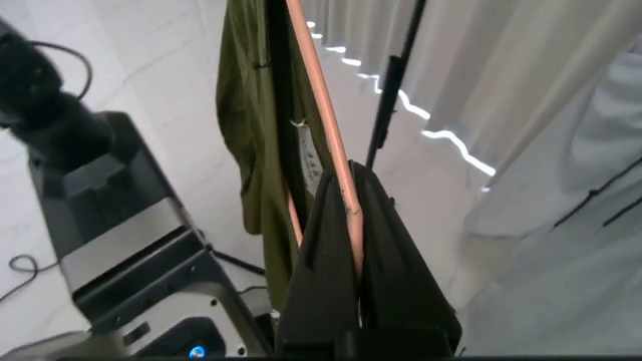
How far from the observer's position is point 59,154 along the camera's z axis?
41.8 centimetres

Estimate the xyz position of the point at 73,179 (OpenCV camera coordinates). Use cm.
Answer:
(-32.9, -0.1, 43.2)

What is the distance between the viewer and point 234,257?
1195mm

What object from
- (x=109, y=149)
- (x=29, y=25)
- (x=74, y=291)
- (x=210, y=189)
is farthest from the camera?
(x=29, y=25)

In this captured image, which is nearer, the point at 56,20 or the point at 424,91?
the point at 424,91

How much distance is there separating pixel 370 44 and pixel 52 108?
1.62 metres

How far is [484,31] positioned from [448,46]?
176 millimetres

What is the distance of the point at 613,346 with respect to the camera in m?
0.39

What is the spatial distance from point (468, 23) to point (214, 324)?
134.7 centimetres

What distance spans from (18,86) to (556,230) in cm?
75.7

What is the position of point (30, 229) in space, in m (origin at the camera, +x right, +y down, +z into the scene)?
(-1.079, 0.181, 1.201)

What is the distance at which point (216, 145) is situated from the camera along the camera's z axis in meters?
1.49

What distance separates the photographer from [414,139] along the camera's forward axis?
1601mm

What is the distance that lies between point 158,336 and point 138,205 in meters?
0.17

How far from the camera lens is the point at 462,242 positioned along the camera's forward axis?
1284 mm

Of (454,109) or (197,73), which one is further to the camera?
(197,73)

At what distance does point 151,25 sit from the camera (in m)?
2.04

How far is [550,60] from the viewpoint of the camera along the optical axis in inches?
42.45

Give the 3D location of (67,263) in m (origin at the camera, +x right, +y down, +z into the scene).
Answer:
(-0.294, 0.097, 0.377)

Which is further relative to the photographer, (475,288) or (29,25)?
(29,25)

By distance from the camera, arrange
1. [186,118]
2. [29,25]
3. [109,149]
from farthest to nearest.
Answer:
[29,25] > [186,118] > [109,149]

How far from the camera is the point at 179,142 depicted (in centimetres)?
149.8

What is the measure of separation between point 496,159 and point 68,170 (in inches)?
59.91
